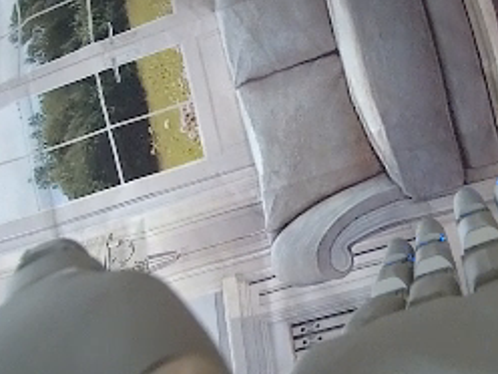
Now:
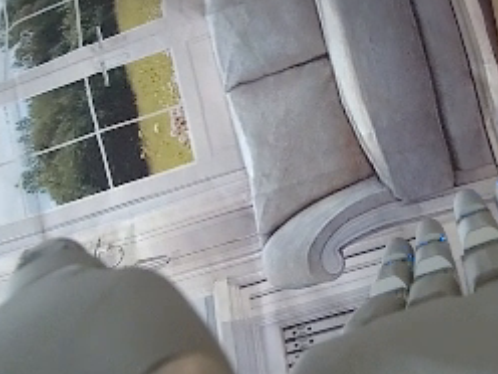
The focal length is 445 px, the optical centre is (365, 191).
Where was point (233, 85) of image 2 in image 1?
[243, 81]
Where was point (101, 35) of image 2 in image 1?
[112, 31]
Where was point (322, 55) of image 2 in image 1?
[332, 51]
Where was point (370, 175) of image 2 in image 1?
[378, 173]
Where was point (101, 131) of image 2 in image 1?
[111, 127]
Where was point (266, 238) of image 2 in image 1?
[274, 234]
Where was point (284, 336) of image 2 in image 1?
[292, 333]
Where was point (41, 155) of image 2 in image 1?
[53, 151]
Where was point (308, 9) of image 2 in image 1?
[318, 4]
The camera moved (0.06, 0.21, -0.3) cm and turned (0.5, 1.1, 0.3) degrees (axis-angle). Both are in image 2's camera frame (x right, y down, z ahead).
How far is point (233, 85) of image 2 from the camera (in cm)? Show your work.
Same point in image 1: (243, 81)
Lens distortion: small, but non-square pixels can throw off triangulation
Estimated depth ≈ 59.4 cm
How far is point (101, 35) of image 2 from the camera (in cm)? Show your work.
Same point in image 1: (112, 31)
Lens distortion: small, but non-square pixels can throw off triangulation
Estimated depth ≈ 62.5 cm
